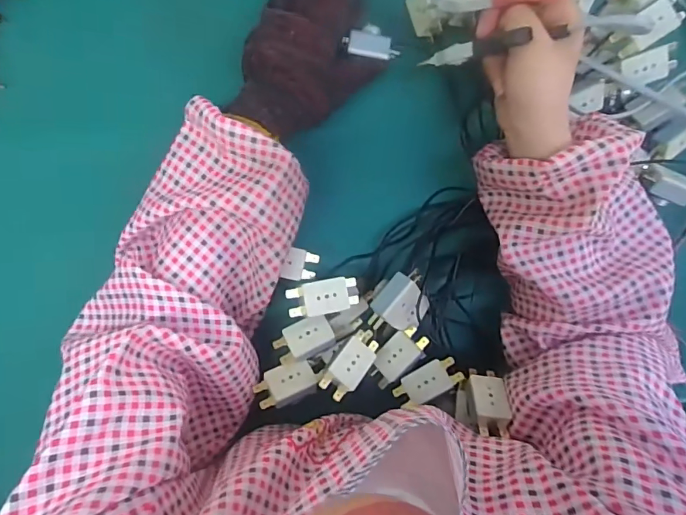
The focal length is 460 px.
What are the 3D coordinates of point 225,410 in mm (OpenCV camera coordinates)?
(-98, 127, 378)

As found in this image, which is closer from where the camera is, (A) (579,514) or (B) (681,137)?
(A) (579,514)

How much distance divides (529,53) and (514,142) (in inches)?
2.49

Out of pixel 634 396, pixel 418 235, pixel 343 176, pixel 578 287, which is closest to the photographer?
pixel 634 396

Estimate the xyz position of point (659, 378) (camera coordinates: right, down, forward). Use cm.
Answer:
(21.9, 8.4, 32.4)

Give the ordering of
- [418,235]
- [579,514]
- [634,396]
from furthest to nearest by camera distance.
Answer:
[418,235] → [634,396] → [579,514]

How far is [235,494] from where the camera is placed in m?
0.252

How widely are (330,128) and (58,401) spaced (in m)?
0.331

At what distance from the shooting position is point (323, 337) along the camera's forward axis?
0.380m

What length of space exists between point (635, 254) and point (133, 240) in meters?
0.406

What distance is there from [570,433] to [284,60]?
33.2 cm

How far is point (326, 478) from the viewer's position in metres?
0.250

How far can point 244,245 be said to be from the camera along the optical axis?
0.368 metres

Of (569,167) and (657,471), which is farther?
(569,167)

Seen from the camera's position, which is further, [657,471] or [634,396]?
[634,396]

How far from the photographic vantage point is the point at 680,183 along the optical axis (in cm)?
39.9

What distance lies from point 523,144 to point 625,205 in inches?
4.33

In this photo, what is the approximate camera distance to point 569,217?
0.335 metres

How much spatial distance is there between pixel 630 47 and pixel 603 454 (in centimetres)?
32.4

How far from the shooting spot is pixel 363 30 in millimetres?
398

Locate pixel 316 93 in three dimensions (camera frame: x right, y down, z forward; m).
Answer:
(-0.022, -0.133, 0.370)

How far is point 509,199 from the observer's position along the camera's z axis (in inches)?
14.75

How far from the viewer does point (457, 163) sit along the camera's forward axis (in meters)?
0.421
